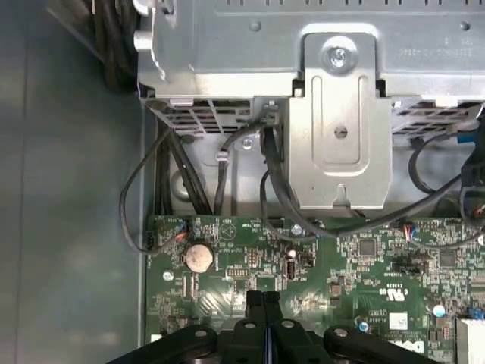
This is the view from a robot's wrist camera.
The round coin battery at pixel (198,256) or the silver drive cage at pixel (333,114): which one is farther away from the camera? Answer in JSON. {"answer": "round coin battery"}
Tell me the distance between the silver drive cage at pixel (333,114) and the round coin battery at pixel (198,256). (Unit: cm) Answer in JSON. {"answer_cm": 13.5}
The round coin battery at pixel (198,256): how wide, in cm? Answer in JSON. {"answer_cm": 2.0}
